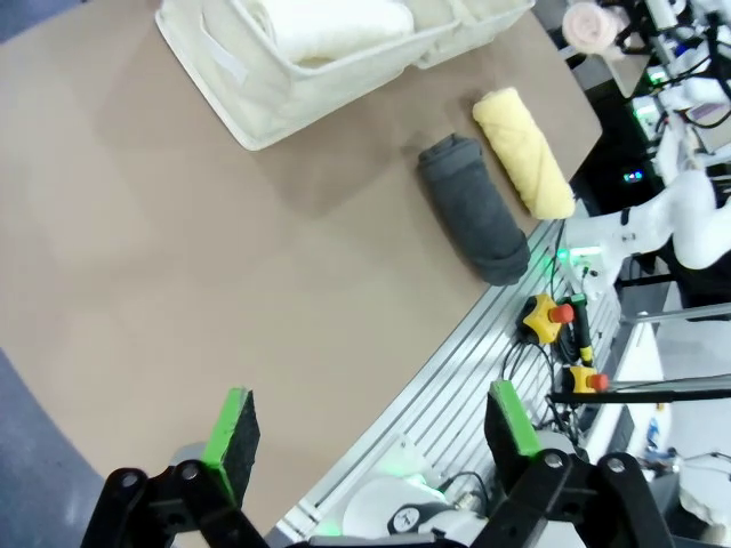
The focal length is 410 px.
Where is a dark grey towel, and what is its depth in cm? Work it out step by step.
Pixel: (468, 200)
Endpoints: (440, 141), (511, 284)
Span in the image = √((511 − 440)² + (284 − 141)²) = 160 px
Actual span ≈ 20.6 cm
Depth = focal length × actual span / span in the image = 410 × 20.6 / 160 = 52.8 cm
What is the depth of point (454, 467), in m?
0.679
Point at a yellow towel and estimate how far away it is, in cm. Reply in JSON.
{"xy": [516, 139], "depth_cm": 57.6}
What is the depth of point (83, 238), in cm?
31.3
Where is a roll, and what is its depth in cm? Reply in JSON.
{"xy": [313, 29], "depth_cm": 39.8}
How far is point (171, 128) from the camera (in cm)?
36.7
